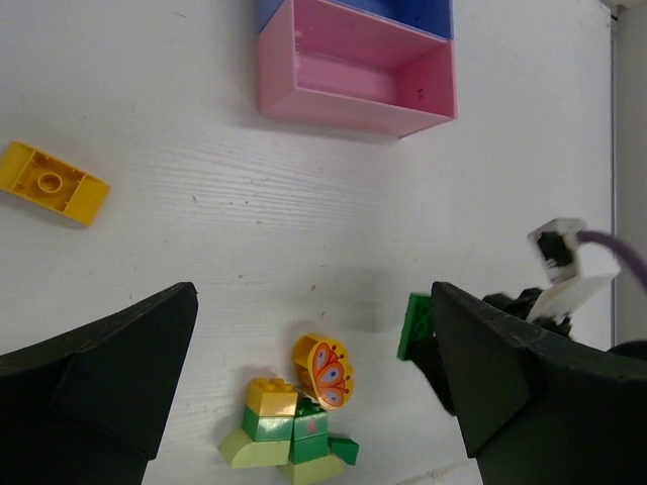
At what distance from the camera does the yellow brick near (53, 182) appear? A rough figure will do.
26 centimeters
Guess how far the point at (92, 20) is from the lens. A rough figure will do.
28 centimeters
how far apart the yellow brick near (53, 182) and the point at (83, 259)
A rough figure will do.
6 centimeters
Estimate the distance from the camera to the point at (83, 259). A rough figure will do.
28 centimeters
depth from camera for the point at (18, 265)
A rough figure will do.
26 centimeters
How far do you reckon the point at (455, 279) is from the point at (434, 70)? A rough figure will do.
23 centimeters
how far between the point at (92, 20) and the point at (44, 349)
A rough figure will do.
29 centimeters
